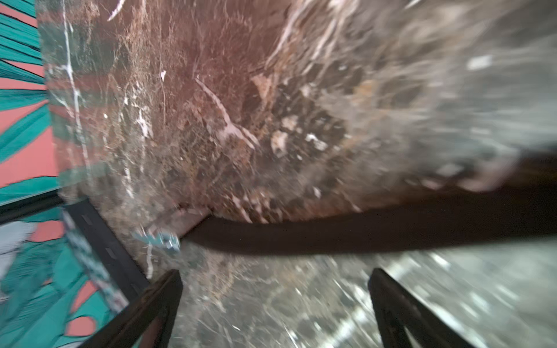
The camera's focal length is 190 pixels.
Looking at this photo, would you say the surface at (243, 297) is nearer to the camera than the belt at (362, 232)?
no
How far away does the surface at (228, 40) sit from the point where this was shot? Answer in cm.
13.0cm
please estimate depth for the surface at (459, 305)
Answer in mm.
106mm
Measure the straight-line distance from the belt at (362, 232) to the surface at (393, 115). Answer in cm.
6.6cm
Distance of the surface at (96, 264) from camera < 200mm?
no
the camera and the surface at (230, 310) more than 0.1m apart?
yes
